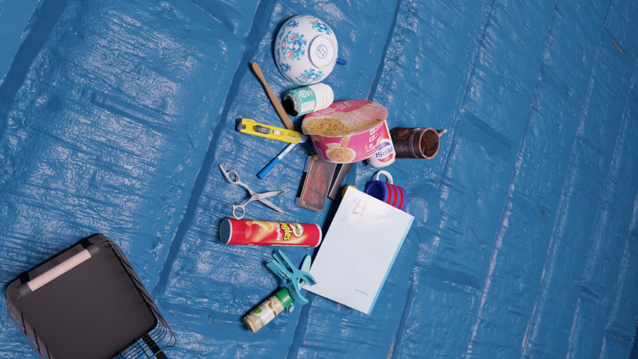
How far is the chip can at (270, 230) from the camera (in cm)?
94.1
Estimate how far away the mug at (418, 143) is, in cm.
113.0
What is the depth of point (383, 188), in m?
1.075
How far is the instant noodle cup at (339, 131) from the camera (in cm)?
96.9
